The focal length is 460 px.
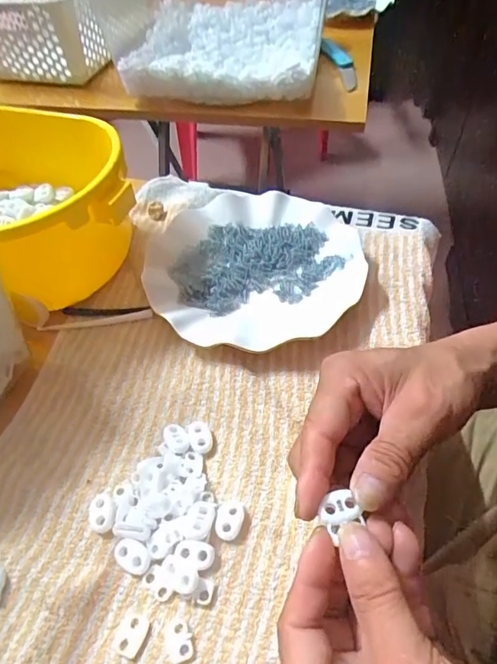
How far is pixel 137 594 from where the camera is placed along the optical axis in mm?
253

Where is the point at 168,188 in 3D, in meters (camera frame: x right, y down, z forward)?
(-0.087, -0.155, 0.495)

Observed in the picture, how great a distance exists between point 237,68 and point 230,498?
0.549 meters

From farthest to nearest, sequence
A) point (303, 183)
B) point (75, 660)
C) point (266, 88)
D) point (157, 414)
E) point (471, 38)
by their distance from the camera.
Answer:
point (303, 183) > point (471, 38) > point (266, 88) > point (157, 414) > point (75, 660)

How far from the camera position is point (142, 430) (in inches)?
12.52

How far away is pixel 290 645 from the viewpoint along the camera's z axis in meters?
0.198

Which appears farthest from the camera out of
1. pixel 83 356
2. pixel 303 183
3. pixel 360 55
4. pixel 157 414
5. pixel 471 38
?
pixel 303 183

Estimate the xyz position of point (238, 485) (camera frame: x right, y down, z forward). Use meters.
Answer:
(-0.006, 0.097, 0.289)

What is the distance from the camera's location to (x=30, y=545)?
0.272m

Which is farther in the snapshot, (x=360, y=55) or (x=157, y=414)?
(x=360, y=55)

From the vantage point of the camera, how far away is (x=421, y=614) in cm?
21.7

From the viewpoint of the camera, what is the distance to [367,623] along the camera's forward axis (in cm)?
18.7

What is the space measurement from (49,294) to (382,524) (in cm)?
28.9

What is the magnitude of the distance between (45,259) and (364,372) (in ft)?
0.792

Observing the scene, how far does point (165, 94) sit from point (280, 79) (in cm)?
15.9

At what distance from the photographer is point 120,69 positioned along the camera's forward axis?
604 mm

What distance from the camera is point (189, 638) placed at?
23.9 cm

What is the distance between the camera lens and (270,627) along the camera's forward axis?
0.242 meters

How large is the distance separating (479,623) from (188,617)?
186 mm

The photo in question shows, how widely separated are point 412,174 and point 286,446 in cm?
163.7

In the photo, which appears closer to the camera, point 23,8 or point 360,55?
point 23,8

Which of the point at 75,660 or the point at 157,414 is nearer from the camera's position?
the point at 75,660

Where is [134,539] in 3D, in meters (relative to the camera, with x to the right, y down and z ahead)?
(-0.066, 0.120, 0.265)
